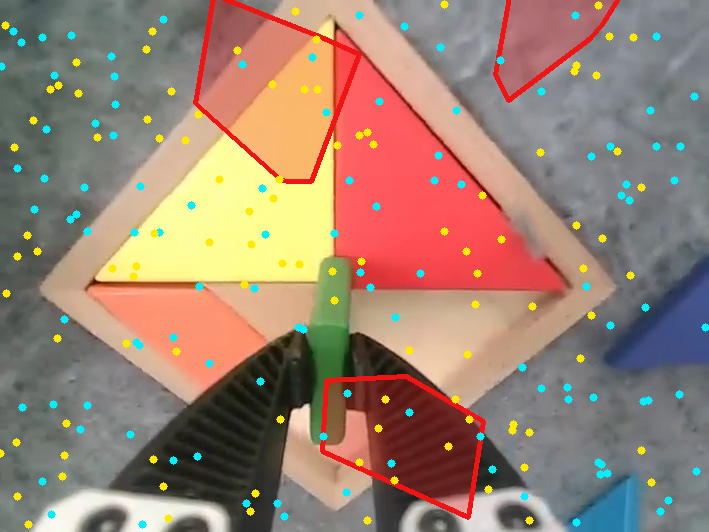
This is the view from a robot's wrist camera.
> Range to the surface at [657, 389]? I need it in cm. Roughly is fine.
Estimated at 18cm.
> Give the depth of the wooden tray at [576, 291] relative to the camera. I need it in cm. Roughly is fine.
Looks like 16cm.
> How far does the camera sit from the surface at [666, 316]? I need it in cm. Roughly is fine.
It's roughly 16cm from the lens.
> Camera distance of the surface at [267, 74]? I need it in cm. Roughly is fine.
The depth is 14cm.
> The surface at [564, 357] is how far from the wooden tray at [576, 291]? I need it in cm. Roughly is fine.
That's roughly 3cm.
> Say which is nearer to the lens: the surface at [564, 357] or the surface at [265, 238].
I'd say the surface at [265, 238].
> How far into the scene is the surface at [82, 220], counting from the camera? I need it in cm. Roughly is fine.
Roughly 16cm from the viewpoint.
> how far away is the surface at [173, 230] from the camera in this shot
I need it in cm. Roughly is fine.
It's 15cm away.
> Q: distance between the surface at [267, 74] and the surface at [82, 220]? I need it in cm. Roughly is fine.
7cm or so.
